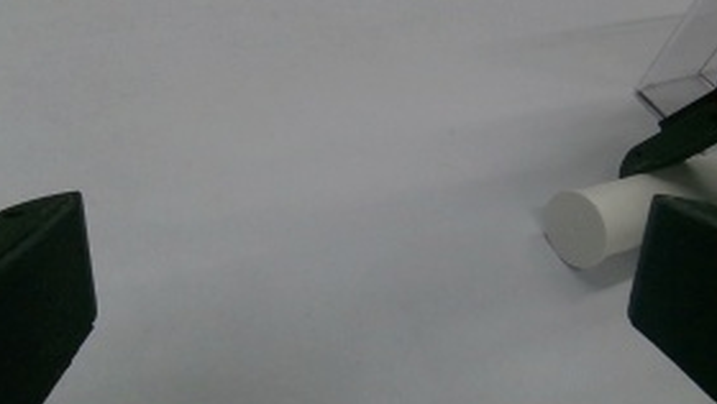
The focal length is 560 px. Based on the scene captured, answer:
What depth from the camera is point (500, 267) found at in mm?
191

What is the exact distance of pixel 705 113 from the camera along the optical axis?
0.589 ft

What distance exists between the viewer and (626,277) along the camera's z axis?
0.644 ft

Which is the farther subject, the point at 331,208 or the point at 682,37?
the point at 682,37

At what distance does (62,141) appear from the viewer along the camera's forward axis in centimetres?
19.5

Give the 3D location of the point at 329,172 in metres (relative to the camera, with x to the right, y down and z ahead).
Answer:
(-0.011, -0.011, 0.206)

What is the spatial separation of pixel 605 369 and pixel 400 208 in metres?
0.082

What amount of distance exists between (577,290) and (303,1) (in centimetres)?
18.3

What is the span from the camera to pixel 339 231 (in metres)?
0.190

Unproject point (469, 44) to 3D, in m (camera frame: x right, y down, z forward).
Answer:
(0.053, -0.075, 0.270)

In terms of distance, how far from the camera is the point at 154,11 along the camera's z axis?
0.824 ft

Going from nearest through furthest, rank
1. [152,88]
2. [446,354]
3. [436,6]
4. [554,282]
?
[446,354]
[554,282]
[152,88]
[436,6]

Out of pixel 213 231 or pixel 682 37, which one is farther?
pixel 682 37

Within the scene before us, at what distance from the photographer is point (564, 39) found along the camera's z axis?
0.285 m

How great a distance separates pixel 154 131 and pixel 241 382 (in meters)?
0.103

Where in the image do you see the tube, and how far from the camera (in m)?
(613, 213), 0.178 m

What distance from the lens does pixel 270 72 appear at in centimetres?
23.6

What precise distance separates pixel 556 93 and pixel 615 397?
0.140 meters
